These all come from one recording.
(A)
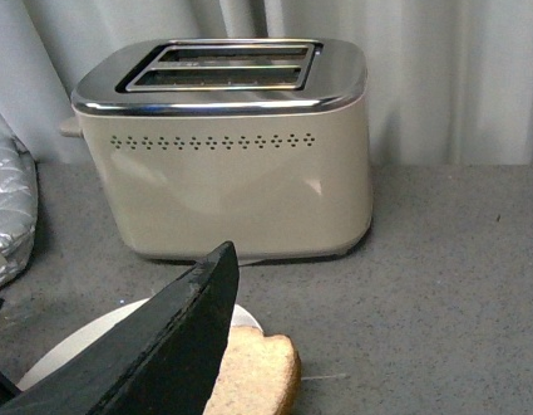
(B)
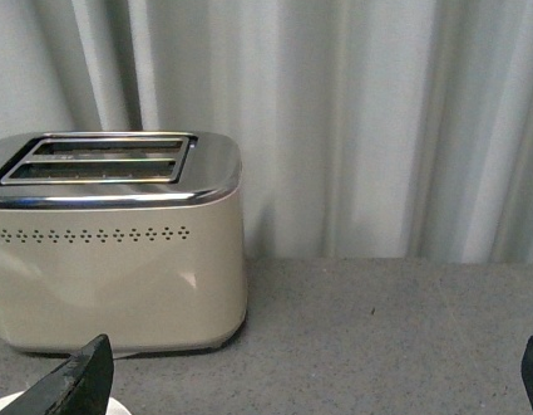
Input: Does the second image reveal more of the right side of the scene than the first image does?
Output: yes
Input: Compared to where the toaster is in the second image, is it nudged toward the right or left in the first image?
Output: right
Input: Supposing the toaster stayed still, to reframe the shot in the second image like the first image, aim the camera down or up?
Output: down
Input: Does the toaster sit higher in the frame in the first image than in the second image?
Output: yes
